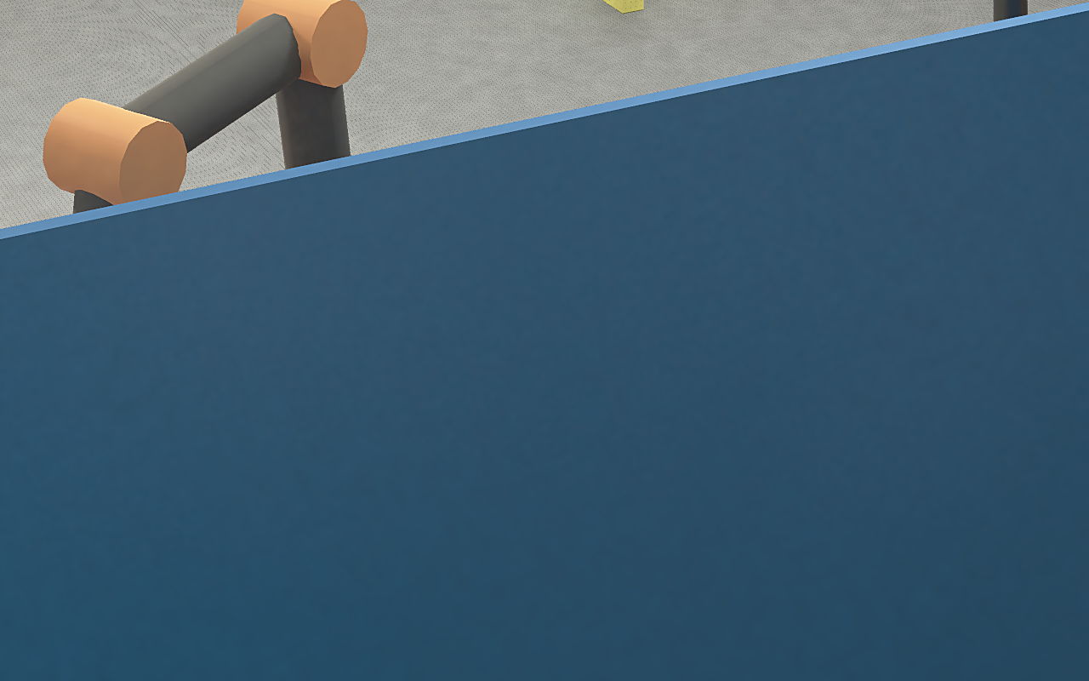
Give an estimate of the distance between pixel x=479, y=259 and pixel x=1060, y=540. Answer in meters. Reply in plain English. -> ~0.97 meters
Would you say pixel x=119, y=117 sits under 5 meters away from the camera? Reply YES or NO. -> YES
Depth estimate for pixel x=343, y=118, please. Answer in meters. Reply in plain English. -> 2.61 meters or so.
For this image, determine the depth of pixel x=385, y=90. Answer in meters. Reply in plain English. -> Estimated at 5.52 meters.
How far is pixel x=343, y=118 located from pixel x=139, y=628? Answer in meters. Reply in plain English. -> That's roughly 0.65 meters.
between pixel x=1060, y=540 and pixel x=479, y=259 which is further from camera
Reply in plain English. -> I'd go with pixel x=1060, y=540.
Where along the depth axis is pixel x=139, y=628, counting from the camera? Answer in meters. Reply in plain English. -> The camera is 2.28 meters from pixel x=139, y=628.
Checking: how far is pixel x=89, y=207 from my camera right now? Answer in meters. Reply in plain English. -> 2.35 meters.
